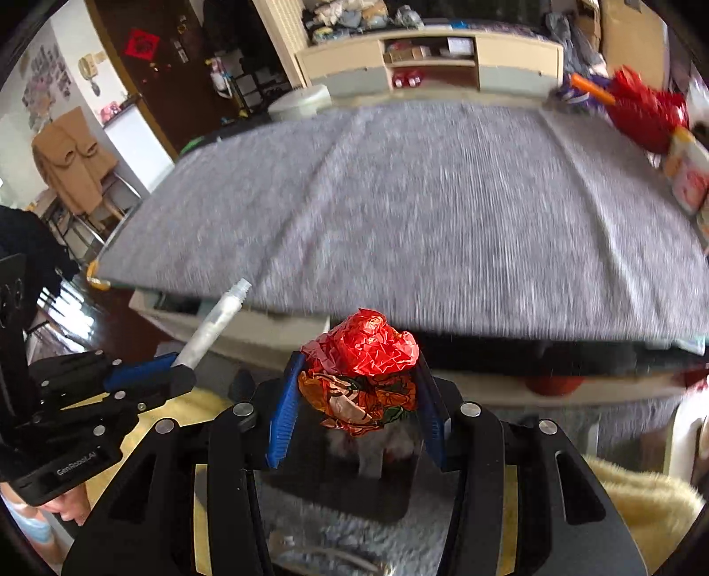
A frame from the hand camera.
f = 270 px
Measured from the camera, the tube at pixel 212,321 is 154 mm away.
The surface at 286,518 appears at a camera distance of 409 mm.
The range from the camera to the crumpled wrapper ball at pixel 361,376 is 115 mm.
The distance from the camera to the surface at 406,257 is 206 mm.
Of the surface at 186,346 and the surface at 448,414, the one farther from the camera is the surface at 186,346.
